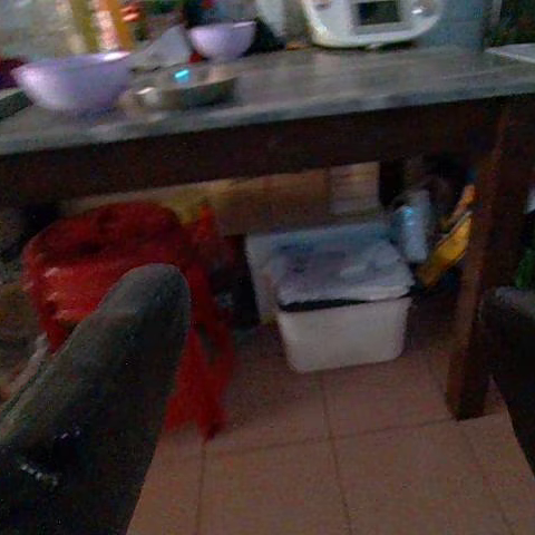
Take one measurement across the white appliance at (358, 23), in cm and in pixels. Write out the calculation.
Real size ≈ 25.2 cm
Edges: (309, 23), (436, 23)
Apparent size = 436 − 309 = 127 px
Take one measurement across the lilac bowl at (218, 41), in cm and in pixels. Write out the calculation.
Real size ≈ 12.8 cm
Edges: (192, 43), (252, 40)
Apparent size = √((252 − 192)² + (43 − 40)²) = 60 px
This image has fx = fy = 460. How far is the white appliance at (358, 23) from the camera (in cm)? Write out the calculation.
Depth = focal length × real size ÷ apparent size = 460 × 25.2 ÷ 127 = 91.3 cm
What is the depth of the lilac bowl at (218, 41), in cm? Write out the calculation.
Depth = focal length × real size ÷ apparent size = 460 × 12.8 ÷ 60 = 98.1 cm
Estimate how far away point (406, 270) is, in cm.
107.9
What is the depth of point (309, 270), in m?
1.109
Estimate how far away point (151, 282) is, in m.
0.087
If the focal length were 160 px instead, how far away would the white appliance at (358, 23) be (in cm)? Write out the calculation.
Depth = focal length × real size ÷ apparent size = 160 × 25.2 ÷ 127 = 31.7 cm
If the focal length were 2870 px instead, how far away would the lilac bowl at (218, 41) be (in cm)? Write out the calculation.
Depth = focal length × real size ÷ apparent size = 2870 × 12.8 ÷ 60 = 612.3 cm
